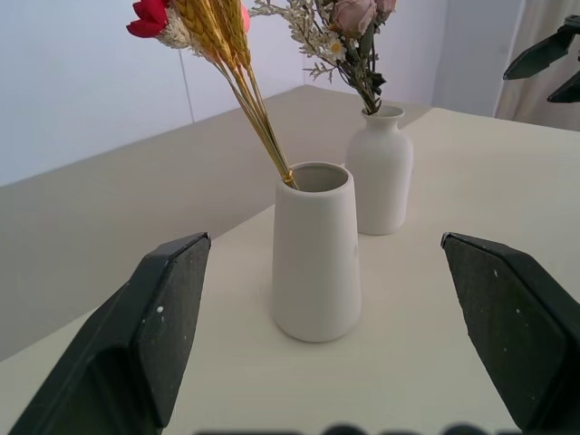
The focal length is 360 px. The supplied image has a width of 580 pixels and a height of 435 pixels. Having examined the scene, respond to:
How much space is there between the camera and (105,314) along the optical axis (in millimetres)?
64

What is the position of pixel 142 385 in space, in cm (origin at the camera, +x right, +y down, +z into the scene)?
(-2.6, 3.0, 6.3)

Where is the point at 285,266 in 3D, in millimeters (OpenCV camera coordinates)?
(-4, 37, 279)

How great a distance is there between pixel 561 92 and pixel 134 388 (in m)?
0.405

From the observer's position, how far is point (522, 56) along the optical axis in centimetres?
31.0

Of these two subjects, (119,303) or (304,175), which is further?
(304,175)

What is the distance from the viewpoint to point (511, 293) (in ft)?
0.235

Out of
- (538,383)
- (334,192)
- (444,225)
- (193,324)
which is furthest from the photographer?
(444,225)

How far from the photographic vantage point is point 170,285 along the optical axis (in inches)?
2.85

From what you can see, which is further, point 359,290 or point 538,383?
point 359,290

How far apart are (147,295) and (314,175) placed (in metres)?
0.226

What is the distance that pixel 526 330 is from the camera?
0.067 meters

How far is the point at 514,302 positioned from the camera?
0.232ft

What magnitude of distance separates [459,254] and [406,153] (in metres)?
0.312

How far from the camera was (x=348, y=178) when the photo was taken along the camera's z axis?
25.6cm

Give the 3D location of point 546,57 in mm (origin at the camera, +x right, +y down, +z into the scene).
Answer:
(224, -142, 309)

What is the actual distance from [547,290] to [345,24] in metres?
0.305

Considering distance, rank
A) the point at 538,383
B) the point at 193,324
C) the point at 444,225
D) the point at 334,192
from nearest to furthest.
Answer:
the point at 538,383 → the point at 193,324 → the point at 334,192 → the point at 444,225

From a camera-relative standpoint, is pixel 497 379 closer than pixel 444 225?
Yes

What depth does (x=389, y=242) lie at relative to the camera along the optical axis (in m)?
0.416

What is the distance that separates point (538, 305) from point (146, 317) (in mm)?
71

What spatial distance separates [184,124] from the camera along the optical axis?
81.1 cm
